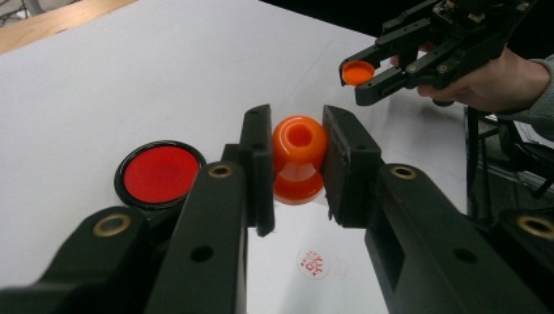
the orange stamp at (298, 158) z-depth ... 9.7 cm
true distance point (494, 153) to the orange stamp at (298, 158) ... 147.5 cm
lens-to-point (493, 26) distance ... 22.1 cm
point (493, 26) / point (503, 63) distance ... 3.9 cm
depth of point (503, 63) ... 24.1 cm
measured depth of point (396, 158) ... 28.2 cm
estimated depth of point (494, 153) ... 123.0 cm
